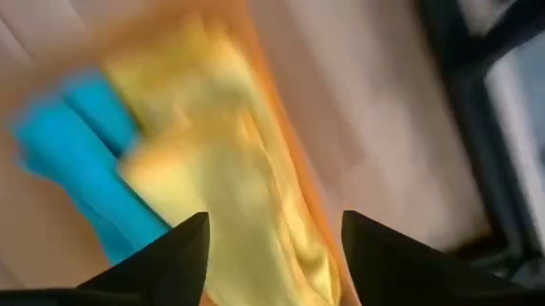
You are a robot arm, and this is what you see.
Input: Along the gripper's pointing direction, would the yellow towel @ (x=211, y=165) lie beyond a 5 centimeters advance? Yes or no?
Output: Yes
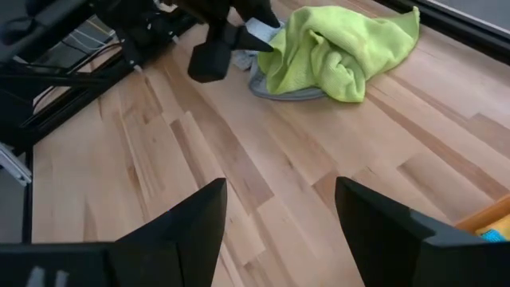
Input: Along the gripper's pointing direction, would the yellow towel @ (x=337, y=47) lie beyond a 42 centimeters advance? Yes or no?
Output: No
